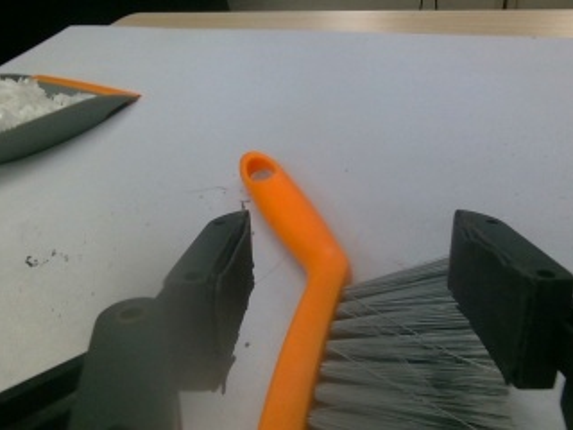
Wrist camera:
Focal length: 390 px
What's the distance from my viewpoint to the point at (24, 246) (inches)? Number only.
9.9
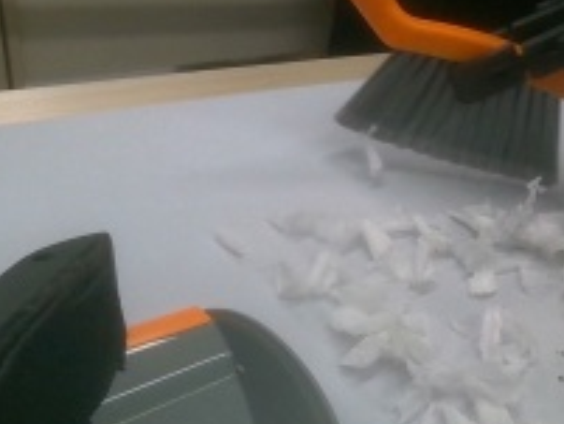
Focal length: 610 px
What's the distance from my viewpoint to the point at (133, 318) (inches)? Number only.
9.8
